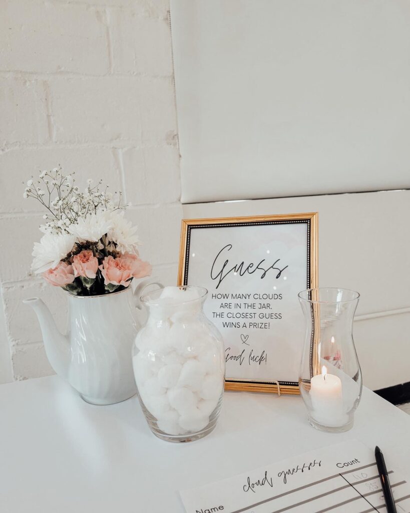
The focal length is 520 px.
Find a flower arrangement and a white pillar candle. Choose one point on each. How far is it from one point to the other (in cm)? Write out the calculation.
Flower arrangement: at (83, 237), depth ≈ 75.6 cm
White pillar candle: at (327, 399), depth ≈ 71.0 cm
Gap in the image plane ≈ 40.6 cm
Depth gap = 75.6 - 71.0 = 4.6 cm
Distance = √(gap in the image plane² + depth gap²) = √(40.6² + 4.6²) = 40.9 cm
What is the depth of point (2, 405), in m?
0.847
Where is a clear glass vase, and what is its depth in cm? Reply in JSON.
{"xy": [178, 365], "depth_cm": 68.8}
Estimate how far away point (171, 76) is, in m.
1.106
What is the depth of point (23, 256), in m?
1.048
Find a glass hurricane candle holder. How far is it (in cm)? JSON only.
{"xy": [330, 359], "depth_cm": 73.1}
